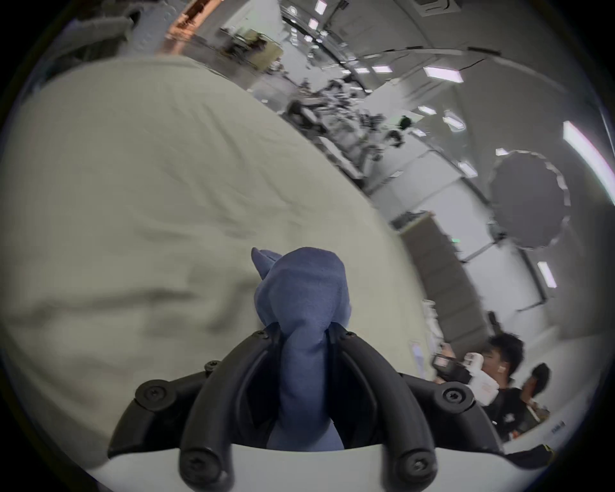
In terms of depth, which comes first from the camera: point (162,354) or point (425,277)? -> Point (162,354)
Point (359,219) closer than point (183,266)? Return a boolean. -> False
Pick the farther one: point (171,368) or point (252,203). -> Point (252,203)
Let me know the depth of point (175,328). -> Roughly 0.132 m
